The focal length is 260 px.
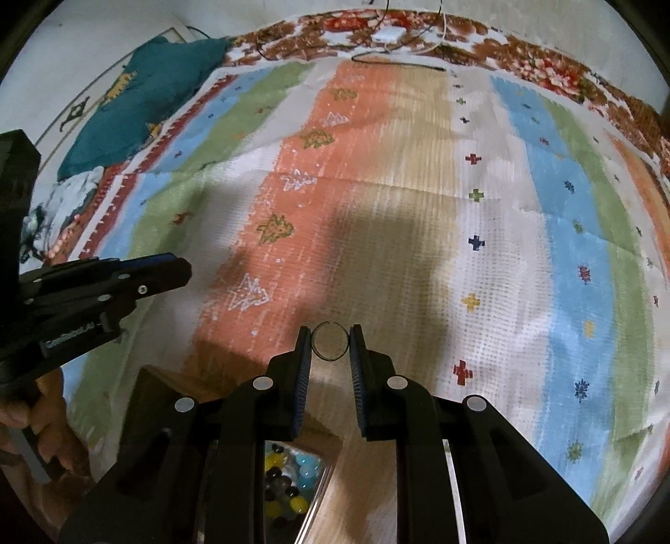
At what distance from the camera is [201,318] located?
8.39 inches

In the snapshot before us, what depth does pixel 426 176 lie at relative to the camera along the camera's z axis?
0.807 ft

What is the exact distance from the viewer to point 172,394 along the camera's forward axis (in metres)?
0.125

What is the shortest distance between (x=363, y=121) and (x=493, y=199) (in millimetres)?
198

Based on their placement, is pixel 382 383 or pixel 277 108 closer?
pixel 382 383

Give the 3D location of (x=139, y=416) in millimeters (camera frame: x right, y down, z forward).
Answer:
(-137, 100, 121)

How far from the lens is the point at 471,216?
0.715ft

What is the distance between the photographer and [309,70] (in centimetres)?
41.6

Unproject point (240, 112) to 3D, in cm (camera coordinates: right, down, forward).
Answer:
(-16.8, -29.3, 37.7)

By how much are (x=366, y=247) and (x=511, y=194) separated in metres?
0.172

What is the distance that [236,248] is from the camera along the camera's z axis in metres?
0.244

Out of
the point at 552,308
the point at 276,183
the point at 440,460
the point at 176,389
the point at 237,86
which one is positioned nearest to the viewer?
the point at 440,460

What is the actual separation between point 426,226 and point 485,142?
0.562 feet

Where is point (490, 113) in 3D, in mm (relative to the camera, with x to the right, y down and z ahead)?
(243, -250, 288)

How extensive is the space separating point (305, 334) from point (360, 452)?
0.112 m

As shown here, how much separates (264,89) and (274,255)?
40.5 centimetres

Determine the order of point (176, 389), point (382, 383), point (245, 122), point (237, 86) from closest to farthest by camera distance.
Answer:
point (382, 383)
point (176, 389)
point (245, 122)
point (237, 86)

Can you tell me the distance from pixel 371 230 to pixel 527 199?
181mm

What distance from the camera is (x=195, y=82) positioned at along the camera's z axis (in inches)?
19.05

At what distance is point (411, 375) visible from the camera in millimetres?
170

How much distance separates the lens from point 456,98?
316 millimetres

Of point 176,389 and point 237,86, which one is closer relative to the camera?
point 176,389
